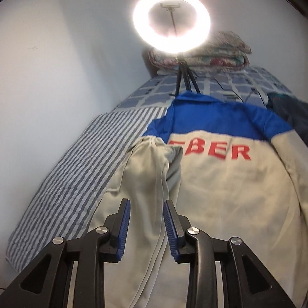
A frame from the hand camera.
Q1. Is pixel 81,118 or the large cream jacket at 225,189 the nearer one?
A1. The large cream jacket at 225,189

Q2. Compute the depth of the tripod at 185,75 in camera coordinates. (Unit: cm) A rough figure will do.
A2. 48 centimetres

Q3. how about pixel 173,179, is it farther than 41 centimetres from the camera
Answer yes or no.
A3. No

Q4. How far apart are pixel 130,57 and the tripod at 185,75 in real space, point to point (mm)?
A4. 545 millimetres

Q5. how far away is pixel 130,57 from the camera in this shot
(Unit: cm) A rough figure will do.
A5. 81 centimetres

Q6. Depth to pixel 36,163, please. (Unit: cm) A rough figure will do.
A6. 39 centimetres

